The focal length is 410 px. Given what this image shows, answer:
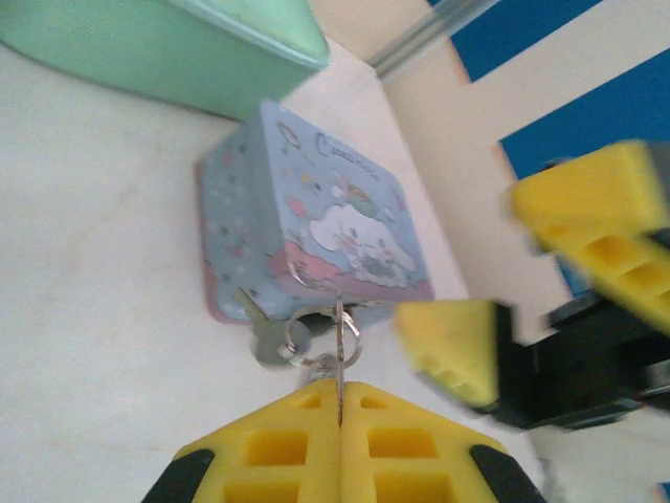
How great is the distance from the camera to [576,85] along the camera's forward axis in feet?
2.01

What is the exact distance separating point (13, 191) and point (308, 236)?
14.6 centimetres

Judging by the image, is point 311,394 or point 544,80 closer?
point 311,394

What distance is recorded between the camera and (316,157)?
28.0cm

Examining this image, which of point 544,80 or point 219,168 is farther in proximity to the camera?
point 544,80

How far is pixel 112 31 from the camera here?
219 mm

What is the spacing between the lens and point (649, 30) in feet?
1.85

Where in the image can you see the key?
[340, 351]

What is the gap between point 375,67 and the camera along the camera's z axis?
76.4 centimetres

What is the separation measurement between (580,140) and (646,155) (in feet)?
1.90

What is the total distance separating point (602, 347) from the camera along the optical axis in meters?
0.17

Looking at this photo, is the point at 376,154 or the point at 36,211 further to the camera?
the point at 376,154

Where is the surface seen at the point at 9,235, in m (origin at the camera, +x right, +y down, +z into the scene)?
(-0.149, -0.007, 0.186)

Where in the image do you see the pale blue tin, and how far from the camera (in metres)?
[314, 225], 0.247 metres

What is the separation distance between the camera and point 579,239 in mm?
118

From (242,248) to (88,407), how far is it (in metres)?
0.11

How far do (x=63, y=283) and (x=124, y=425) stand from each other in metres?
0.07

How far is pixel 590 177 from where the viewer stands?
0.393ft

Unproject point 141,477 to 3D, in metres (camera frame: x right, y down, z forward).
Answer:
(-0.090, 0.105, 0.190)
